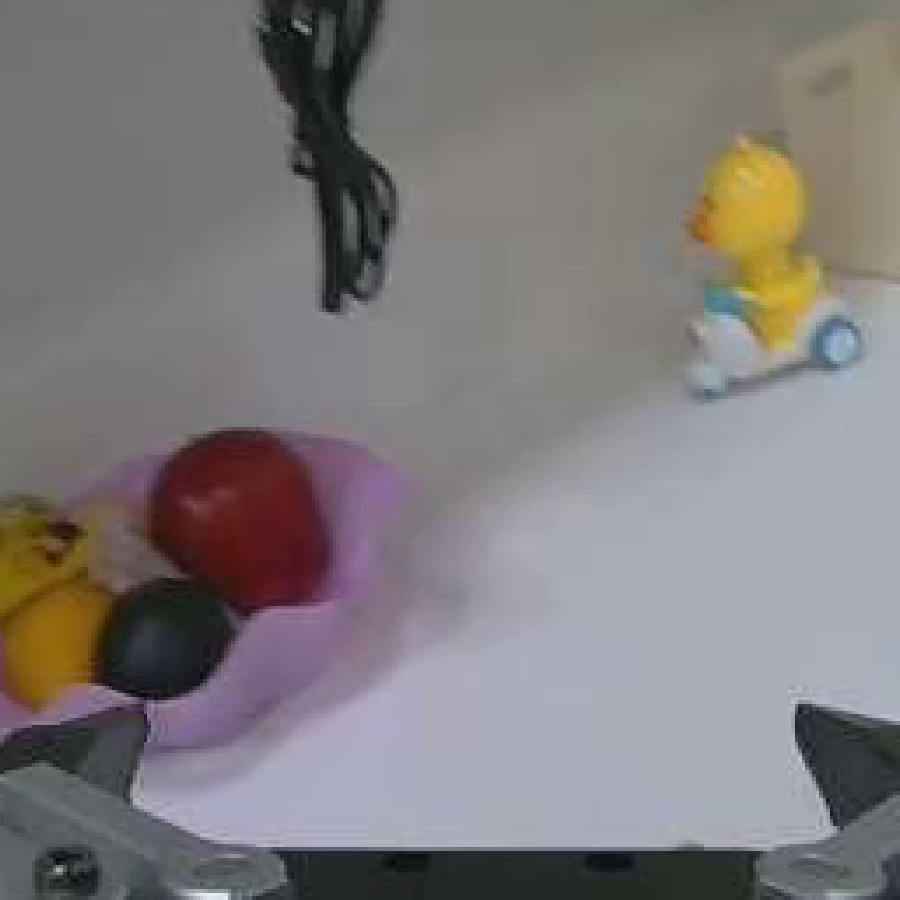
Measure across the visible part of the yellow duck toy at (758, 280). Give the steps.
True size: about 11.4 cm
Endpoints: (730, 147), (777, 370)
Apparent size = sqrt((777 - 730)^2 + (370 - 147)^2) = 228 px
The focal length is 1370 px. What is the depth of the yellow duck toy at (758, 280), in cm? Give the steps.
Depth = focal length * true size / apparent size = 1370 * 11.4 / 228 = 68.5 cm
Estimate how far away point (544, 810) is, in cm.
46.5
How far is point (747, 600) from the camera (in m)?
0.538
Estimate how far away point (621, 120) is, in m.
0.826
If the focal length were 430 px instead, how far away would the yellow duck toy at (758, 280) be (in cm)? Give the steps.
Depth = focal length * true size / apparent size = 430 * 11.4 / 228 = 21.5 cm
